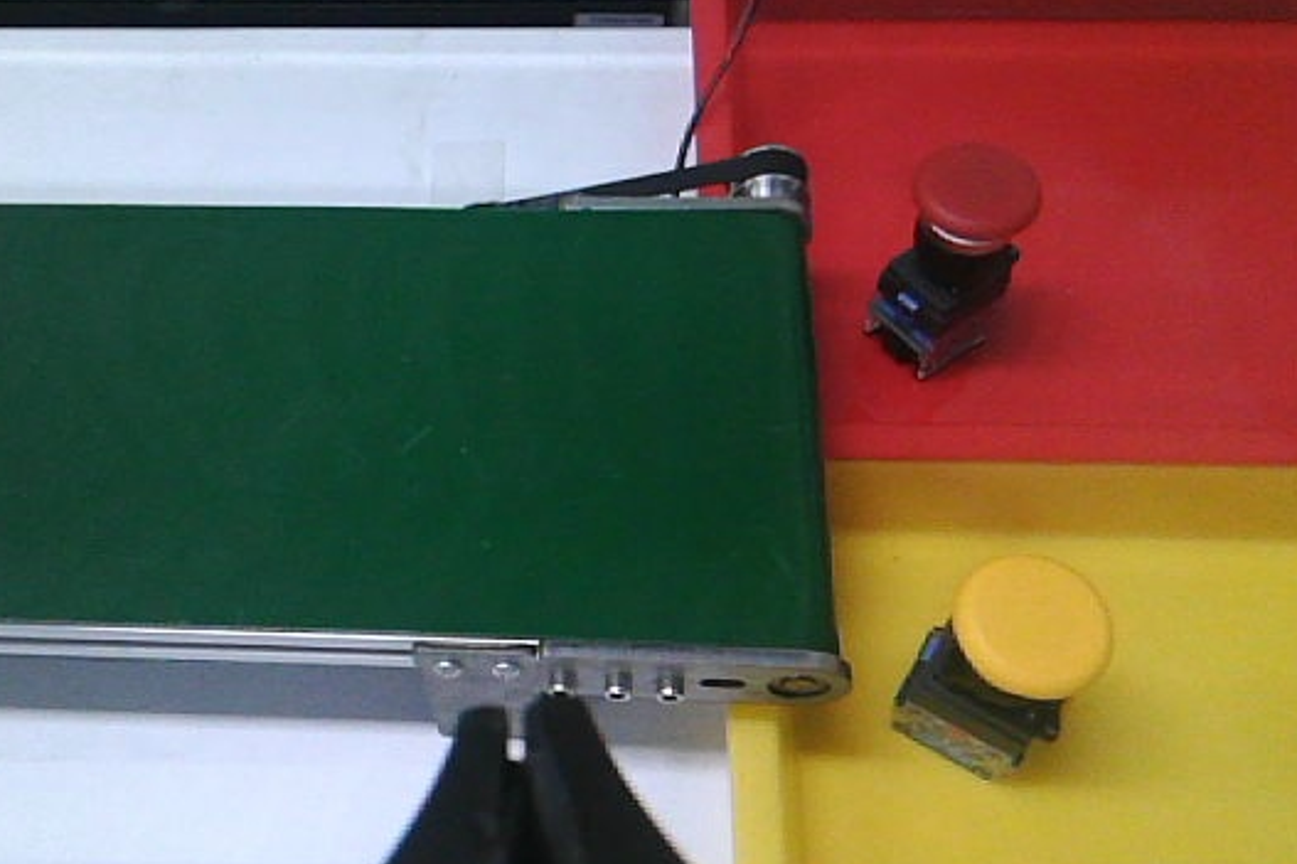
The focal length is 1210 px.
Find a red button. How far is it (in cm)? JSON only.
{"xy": [975, 190], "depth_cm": 37.2}
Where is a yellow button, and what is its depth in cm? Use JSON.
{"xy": [1029, 621], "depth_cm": 30.3}
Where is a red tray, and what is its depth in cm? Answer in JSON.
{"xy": [1128, 55], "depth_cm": 50.4}
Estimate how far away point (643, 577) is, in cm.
32.4
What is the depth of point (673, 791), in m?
0.37
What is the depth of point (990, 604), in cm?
30.6
